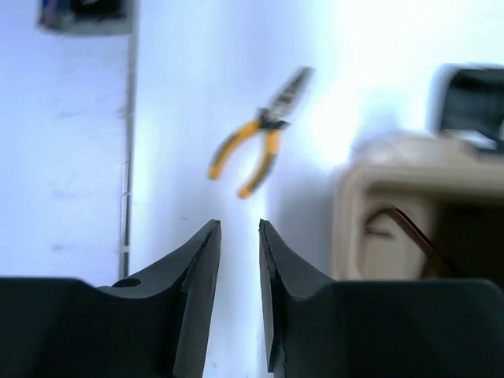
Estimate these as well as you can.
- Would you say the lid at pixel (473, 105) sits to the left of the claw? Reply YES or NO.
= NO
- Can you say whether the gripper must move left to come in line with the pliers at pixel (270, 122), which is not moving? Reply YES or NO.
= NO
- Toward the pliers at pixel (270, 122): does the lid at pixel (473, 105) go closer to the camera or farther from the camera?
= farther
